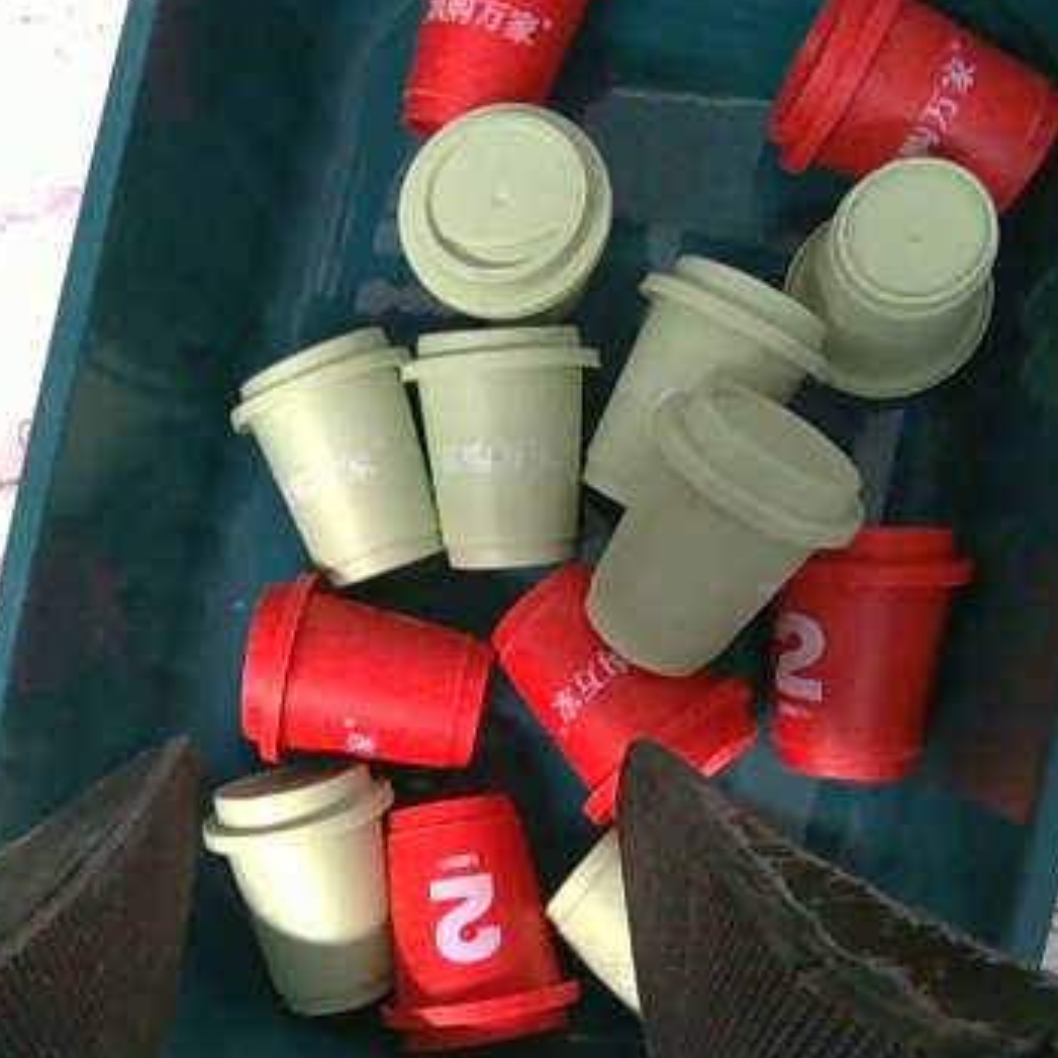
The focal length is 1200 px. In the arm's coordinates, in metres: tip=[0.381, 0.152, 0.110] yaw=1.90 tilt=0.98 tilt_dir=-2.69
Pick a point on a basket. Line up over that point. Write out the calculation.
Basket: pixel (104, 450)
Going straight down, the gripper lands at: (471, 769)
Offset right in the image ≈ -0.057 m
Offset up in the image ≈ 0.055 m
Image right, in the arm's axes = (cos(yaw), sin(yaw)) = (cos(1.90), sin(1.90)) = (-0.323, 0.946)
Image up, in the arm's axes = (-sin(yaw), cos(yaw)) = (-0.946, -0.323)
Move = offset right × image right + offset up × image up = -0.057 × (-0.323, 0.946) + 0.055 × (-0.946, -0.323) = (-0.034, -0.072) m
Target = tip + move = (0.381, 0.152) + (-0.034, -0.072) = (0.347, 0.080) m
Length of the move = √((-0.034)² + (-0.072)²) = 0.080 m
Lined up before moving (within 0.02 m)? 0.080 ≥ 0.02, so no
